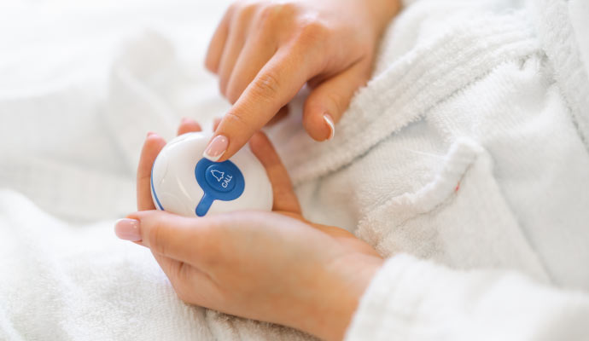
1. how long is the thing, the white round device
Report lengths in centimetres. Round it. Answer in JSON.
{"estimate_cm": 6}
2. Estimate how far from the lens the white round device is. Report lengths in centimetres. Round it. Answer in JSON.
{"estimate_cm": 36}
